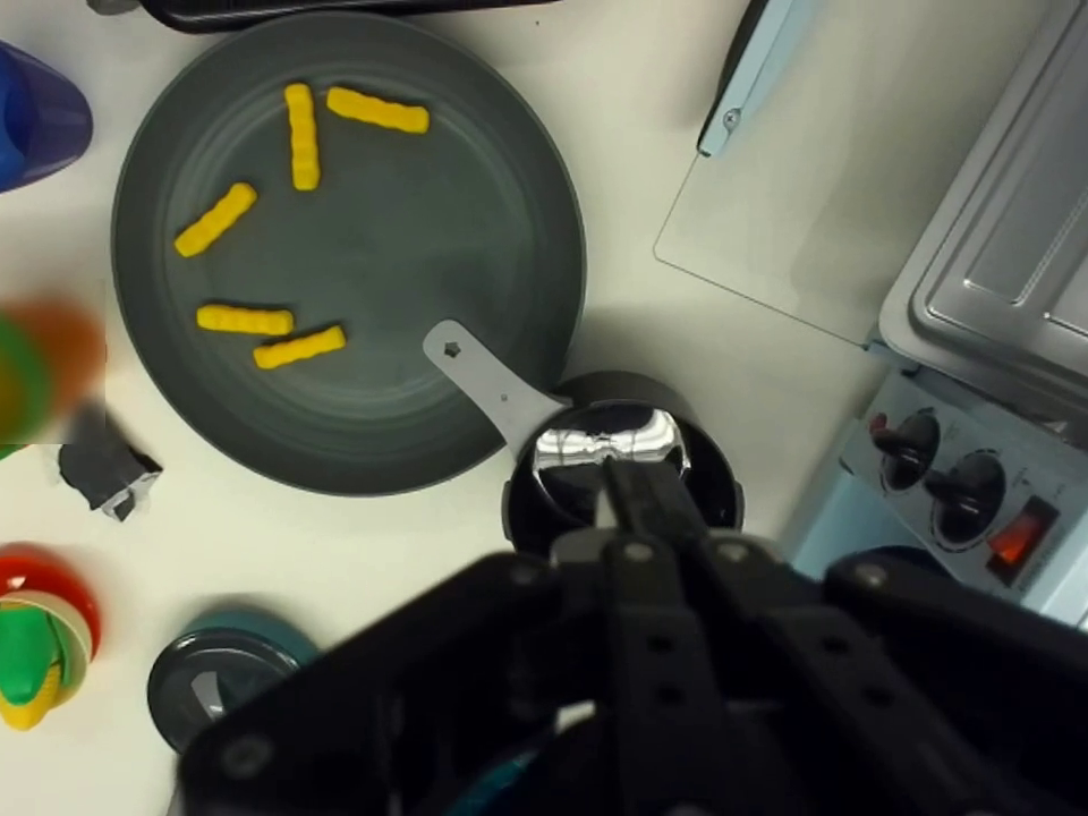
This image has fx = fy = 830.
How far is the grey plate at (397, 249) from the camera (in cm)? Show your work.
Physical span: about 25.2 cm
Opposite edges: (112, 255), (585, 255)
Span in the image = 585 - 112 = 473 px
Depth = focal length * physical span / span in the image = 830 * 25.2 / 473 = 44.2 cm
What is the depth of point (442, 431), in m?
0.484
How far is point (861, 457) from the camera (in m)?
0.428
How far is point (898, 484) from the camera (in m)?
0.383
